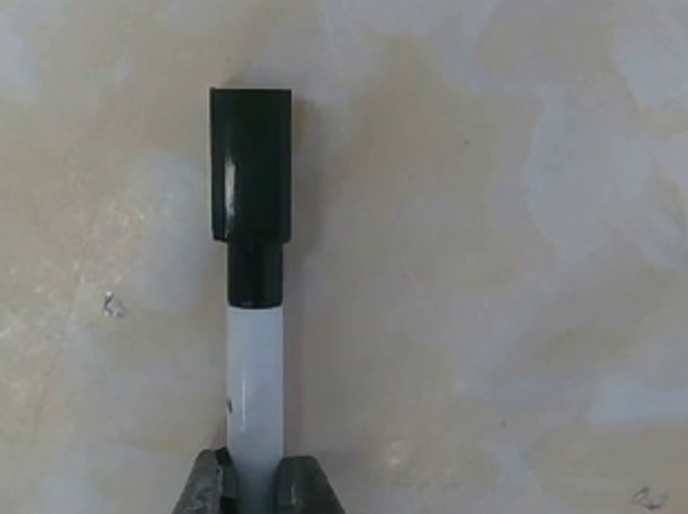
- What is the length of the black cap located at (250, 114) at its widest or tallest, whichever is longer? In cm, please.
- About 3.3 centimeters
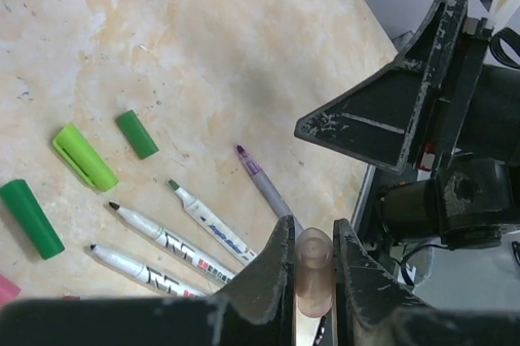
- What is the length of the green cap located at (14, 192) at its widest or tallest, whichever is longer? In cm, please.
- About 4.1 centimeters
